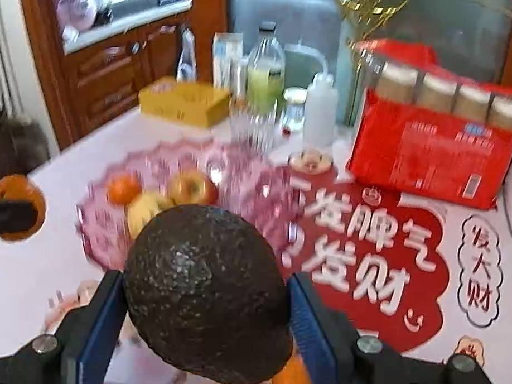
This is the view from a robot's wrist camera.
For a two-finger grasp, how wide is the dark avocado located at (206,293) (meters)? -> 0.054 meters
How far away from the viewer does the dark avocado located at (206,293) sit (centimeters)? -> 10.0 centimeters
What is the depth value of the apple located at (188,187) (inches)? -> 17.5 inches
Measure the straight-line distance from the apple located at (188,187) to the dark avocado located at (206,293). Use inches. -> 13.7 inches
